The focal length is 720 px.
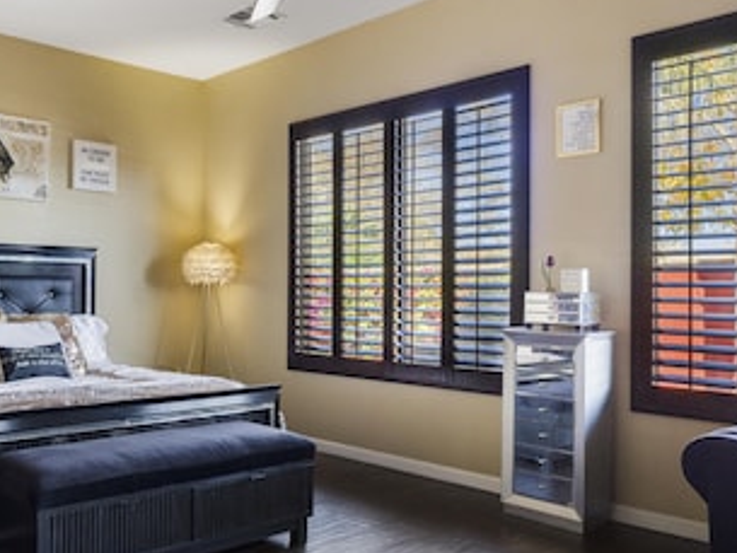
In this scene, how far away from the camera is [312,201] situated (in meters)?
5.53

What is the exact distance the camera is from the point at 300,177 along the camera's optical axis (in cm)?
558

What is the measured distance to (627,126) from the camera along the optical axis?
163 inches

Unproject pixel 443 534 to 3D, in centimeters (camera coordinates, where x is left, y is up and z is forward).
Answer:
(-34, -128, 372)

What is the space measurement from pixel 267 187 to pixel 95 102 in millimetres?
1522

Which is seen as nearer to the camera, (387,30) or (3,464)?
(3,464)

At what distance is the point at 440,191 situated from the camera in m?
4.81

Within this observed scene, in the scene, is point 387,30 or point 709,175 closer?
point 709,175

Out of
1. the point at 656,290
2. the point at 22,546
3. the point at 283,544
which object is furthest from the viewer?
the point at 656,290

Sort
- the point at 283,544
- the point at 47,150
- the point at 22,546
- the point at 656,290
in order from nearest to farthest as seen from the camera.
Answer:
the point at 22,546, the point at 283,544, the point at 656,290, the point at 47,150

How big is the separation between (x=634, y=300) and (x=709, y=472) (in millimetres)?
1295

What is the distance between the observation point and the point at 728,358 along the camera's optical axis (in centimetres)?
384

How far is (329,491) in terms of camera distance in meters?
4.35

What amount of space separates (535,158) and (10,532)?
341cm

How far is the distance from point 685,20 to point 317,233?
8.57 ft

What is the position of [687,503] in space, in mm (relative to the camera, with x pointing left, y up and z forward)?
(-1488, -1106, 3907)

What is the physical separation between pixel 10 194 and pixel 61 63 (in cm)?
111

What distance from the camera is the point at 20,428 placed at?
9.18 ft

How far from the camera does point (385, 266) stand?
5.06 m

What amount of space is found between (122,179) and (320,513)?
123 inches

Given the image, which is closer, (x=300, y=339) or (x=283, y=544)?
(x=283, y=544)

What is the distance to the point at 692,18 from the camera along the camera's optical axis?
3.96 metres

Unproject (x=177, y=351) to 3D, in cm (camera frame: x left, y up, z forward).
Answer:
(164, -64, 595)
